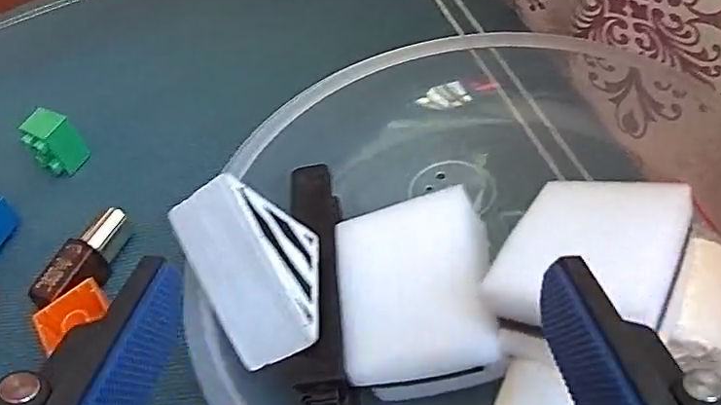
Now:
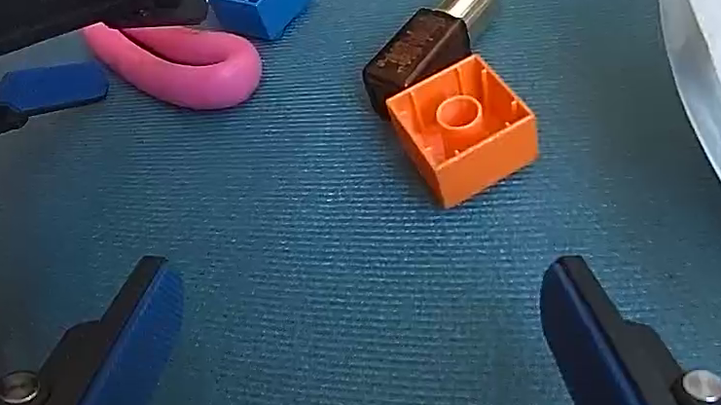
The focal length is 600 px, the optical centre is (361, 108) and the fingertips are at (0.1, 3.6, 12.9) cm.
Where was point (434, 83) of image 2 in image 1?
[61, 302]
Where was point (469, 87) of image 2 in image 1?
[83, 303]
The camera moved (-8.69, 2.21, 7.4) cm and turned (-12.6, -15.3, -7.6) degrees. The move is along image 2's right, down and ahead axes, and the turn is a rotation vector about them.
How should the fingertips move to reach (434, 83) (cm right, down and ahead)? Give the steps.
In image 1: (61, 302)
Lens distortion: too large to triangulate
Depth ≈ 17.4 cm
Right of the camera = (x - centre x) · depth / focal length = (434 - 361) · 17.4 / 600 = 2.1 cm
Down from the camera = (y - centre y) · depth / focal length = (83 - 108) · 17.4 / 600 = -0.7 cm
Offset = (right, down, depth) - fingertips = (2.1, -0.7, 17.4) - (0.1, 3.6, 12.9) = (2.0, -4.3, 4.5) cm
If I closed now, would that point be between the fingertips? no
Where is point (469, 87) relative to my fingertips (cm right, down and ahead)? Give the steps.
In image 1: (83, 303)
Lens distortion: too large to triangulate
Depth ≈ 17.6 cm
Right of the camera = (x - centre x) · depth / focal length = (469 - 361) · 17.6 / 600 = 3.2 cm
Down from the camera = (y - centre y) · depth / focal length = (87 - 108) · 17.6 / 600 = -0.6 cm
Offset = (right, down, depth) - fingertips = (3.2, -0.6, 17.6) - (0.1, 3.6, 12.9) = (3.1, -4.2, 4.7) cm
If I closed now, would that point be between the fingertips? no
